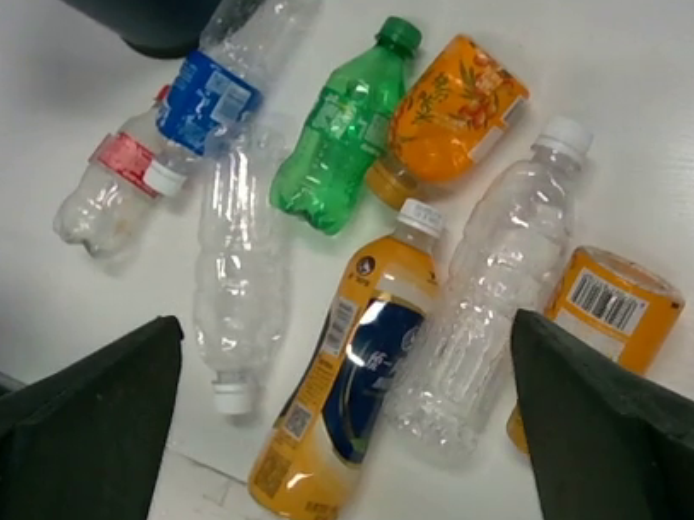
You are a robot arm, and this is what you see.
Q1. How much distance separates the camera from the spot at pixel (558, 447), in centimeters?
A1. 11.2

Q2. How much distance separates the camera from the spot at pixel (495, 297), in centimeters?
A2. 38.3

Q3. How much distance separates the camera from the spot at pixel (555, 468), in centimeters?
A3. 11.6

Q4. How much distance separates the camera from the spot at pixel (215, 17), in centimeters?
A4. 52.5

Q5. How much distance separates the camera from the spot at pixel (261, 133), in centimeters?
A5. 52.9

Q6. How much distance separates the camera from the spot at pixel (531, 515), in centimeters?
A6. 40.4

